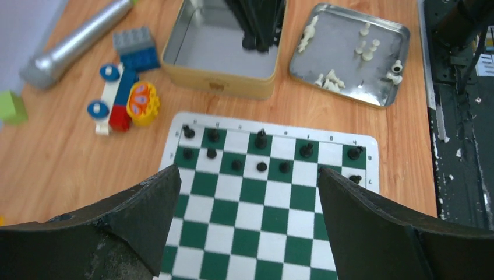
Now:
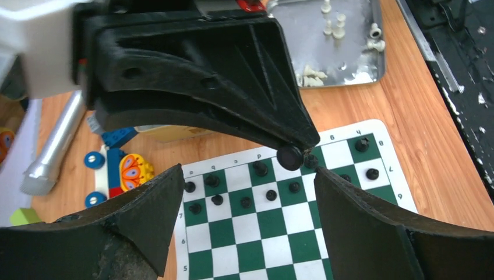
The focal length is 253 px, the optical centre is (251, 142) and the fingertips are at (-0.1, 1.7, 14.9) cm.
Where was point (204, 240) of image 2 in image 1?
[186, 185]
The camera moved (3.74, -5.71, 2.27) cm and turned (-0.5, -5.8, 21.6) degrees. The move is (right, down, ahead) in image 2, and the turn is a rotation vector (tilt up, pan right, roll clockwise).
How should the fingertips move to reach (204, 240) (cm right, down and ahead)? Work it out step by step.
Same point in image 1: (186, 185)
Lens distortion: small
Without the rotation = (186, 185) rotated by (0.5, 5.8, -21.6) degrees = (232, 198)
Shift in y = 198 - 240 = -42 px
Pixels from centre = 198 - 142 = 56 px
Depth = (focal length * move down - pixels from centre * move ahead) / shift = (253 * (-5.71) - 56 * 2.27) / (-42) = (-1444.63 - 127.12) / (-42) = -1571.75 / (-42) = 37.4 cm
Right of the camera = (x - centre x) * depth / focal length = (204 - 251) * 37.4 / 253 = -6.9 cm
Down from the camera = (y - centre y) * depth / focal length = (240 - 142) * 37.4 / 253 = 14.5 cm
From the fingertips = (right, down, depth) - fingertips = (-6.9, 14.5, 37.4) - (-0.1, 1.7, 14.9) = (-6.8, 12.8, 22.5) cm
Would the fingertips close on that exact spot? no
